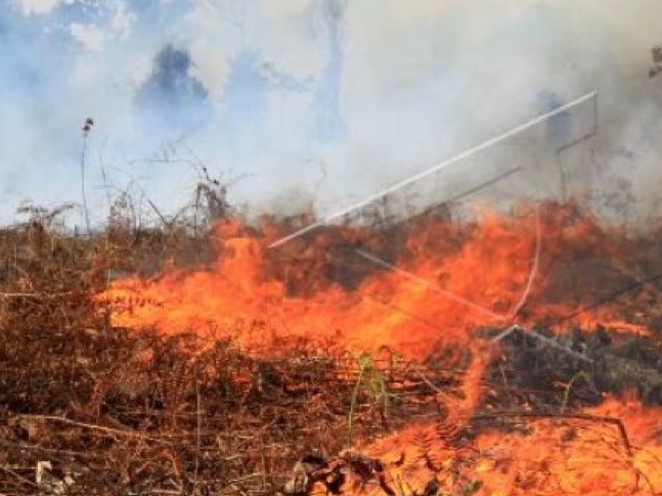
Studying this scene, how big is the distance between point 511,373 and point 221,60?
9.12 m

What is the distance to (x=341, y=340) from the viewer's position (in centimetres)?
808

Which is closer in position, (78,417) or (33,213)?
(78,417)

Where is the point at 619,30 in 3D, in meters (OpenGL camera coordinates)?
(3.24, 2.46, -11.82)

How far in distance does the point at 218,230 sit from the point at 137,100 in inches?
278

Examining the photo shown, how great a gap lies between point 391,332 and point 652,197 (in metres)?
5.10

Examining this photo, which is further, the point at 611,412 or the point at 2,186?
the point at 2,186

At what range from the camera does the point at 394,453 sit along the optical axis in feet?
17.9

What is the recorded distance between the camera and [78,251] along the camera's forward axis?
38.8 feet

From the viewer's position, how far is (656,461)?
16.5ft

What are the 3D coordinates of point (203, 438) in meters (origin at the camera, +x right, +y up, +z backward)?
(-0.71, -1.06, -6.03)

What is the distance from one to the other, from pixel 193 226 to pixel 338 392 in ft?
16.7

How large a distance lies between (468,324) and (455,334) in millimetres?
147

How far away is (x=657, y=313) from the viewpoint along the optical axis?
846 centimetres

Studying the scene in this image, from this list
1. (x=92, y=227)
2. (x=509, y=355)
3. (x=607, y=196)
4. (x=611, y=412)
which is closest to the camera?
(x=611, y=412)

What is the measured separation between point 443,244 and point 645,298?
1.76m

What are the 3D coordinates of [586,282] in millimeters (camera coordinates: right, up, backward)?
(2137, -291, -8804)

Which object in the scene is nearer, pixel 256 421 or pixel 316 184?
pixel 256 421

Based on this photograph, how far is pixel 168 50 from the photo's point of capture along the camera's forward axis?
663 inches

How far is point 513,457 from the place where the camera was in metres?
5.05

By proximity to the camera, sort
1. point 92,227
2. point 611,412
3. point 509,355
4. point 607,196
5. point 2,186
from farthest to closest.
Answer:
point 2,186 → point 92,227 → point 607,196 → point 509,355 → point 611,412

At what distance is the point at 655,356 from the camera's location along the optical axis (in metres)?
7.48

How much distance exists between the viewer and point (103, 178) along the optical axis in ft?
49.0
